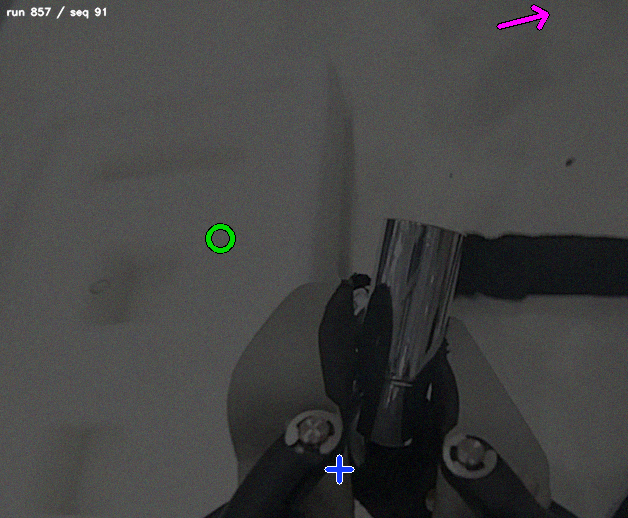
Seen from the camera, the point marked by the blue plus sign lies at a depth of 83 millimeters.
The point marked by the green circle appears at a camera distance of 263 millimeters.
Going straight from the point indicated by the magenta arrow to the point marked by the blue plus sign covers 368 millimeters.
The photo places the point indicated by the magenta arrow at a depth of 342 millimeters.
